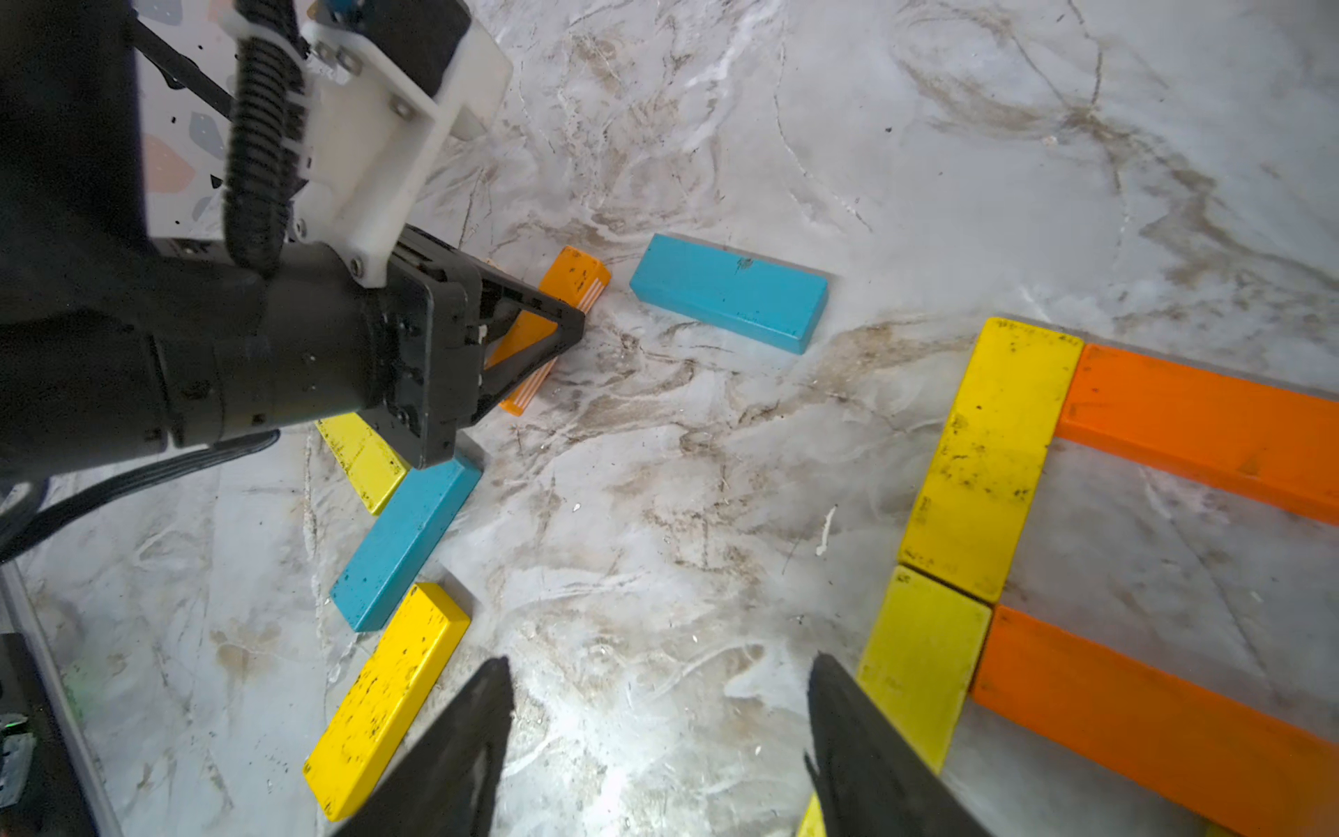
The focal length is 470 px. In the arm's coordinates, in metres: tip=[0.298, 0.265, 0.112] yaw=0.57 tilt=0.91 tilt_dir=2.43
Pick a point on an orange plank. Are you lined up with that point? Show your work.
Orange plank: pixel (1081, 678)
Where the gripper would land, going straight down: (748, 657)
Error right in the picture: about 0.098 m
Error up in the picture: about -0.001 m
Picture right, in the arm's axes = (cos(yaw), sin(yaw)) = (cos(0.57), sin(0.57)) = (0.842, 0.540)
Picture up, in the arm's axes = (-sin(yaw), cos(yaw)) = (-0.540, 0.842)
Move = error right * picture right + error up * picture up = 0.098 * (0.842, 0.540) + (-0.001) * (-0.540, 0.842) = (0.083, 0.052) m
New position = tip + move = (0.298, 0.265) + (0.083, 0.052) = (0.381, 0.317) m
Distance to move = sqrt(0.083^2 + 0.052^2) = 0.098 m
Lined up (within 0.02 m)? 0.098 >= 0.02, so no
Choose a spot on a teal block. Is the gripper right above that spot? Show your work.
Teal block: pixel (764, 300)
Where the gripper would land, going straight down: (748, 657)
Error right in the picture: about 0.019 m
Error up in the picture: about 0.133 m
Picture right, in the arm's axes = (cos(yaw), sin(yaw)) = (cos(0.57), sin(0.57)) = (0.842, 0.540)
Picture up, in the arm's axes = (-sin(yaw), cos(yaw)) = (-0.540, 0.842)
Move = error right * picture right + error up * picture up = 0.019 * (0.842, 0.540) + 0.133 * (-0.540, 0.842) = (-0.056, 0.122) m
New position = tip + move = (0.298, 0.265) + (-0.056, 0.122) = (0.242, 0.387) m
Distance to move = sqrt((-0.056)^2 + 0.122^2) = 0.134 m
Lined up (within 0.02 m)? 0.134 >= 0.02, so no
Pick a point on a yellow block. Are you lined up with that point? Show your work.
Yellow block: pixel (383, 702)
Where the gripper would land, going straight down: (748, 657)
Error right in the picture: about -0.161 m
Error up in the picture: about -0.021 m
Picture right, in the arm's axes = (cos(yaw), sin(yaw)) = (cos(0.57), sin(0.57)) = (0.842, 0.540)
Picture up, in the arm's axes = (-sin(yaw), cos(yaw)) = (-0.540, 0.842)
Move = error right * picture right + error up * picture up = -0.161 * (0.842, 0.540) + (-0.021) * (-0.540, 0.842) = (-0.124, -0.105) m
New position = tip + move = (0.298, 0.265) + (-0.124, -0.105) = (0.174, 0.160) m
Distance to move = sqrt((-0.124)^2 + (-0.105)^2) = 0.162 m
Lined up (within 0.02 m)? 0.162 >= 0.02, so no
